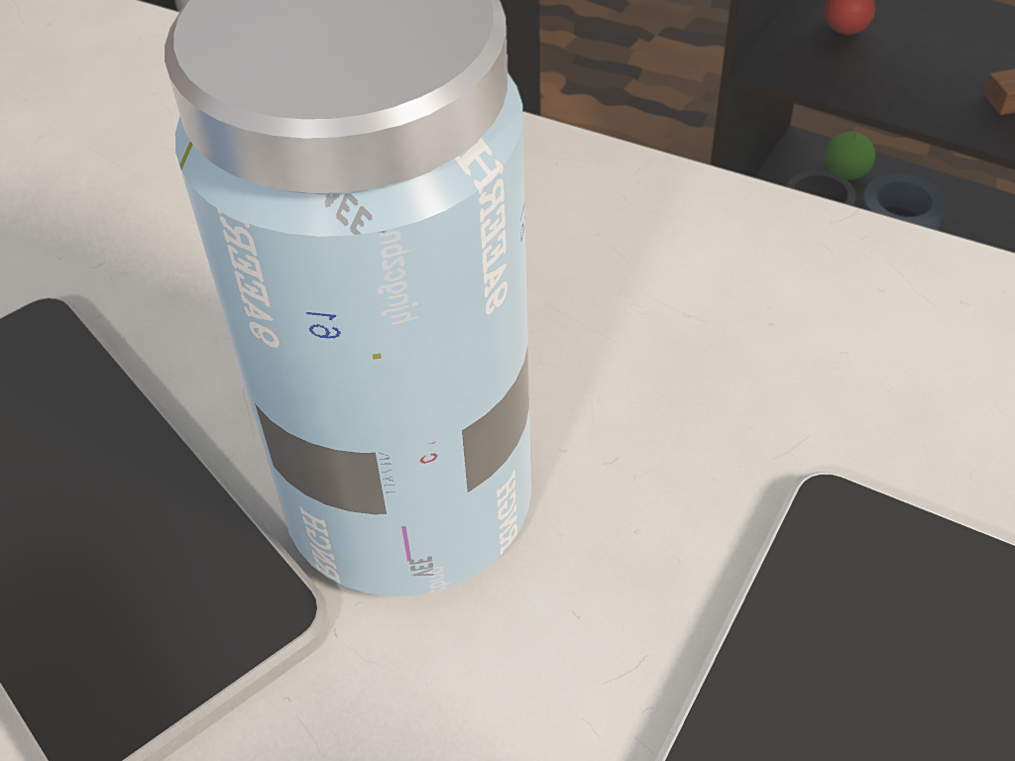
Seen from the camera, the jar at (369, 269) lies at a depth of 20 cm.
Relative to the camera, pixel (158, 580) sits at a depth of 29 cm.
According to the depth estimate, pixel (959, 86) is 148 cm from the camera.
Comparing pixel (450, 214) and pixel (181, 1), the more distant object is pixel (181, 1).
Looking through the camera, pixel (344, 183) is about 19 cm away.
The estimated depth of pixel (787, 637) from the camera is 27 cm.
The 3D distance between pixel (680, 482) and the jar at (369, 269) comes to 13 cm.
